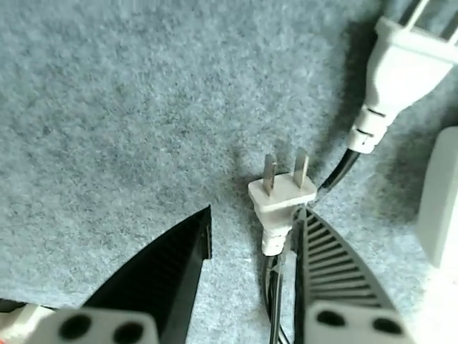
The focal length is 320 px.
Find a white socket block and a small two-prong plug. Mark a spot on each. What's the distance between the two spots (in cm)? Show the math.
White socket block: at (438, 194), depth ≈ 11.1 cm
Small two-prong plug: at (283, 196), depth ≈ 11.8 cm
Gap across the image ≈ 5.2 cm
Depth gap = 11.8 - 11.1 = 0.7 cm
Total distance = √(gap across the image² + depth gap²) = √(5.2² + 0.7²) = 5.2 cm
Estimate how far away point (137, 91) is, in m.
0.12
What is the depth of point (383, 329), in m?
0.07
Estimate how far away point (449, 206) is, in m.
0.10
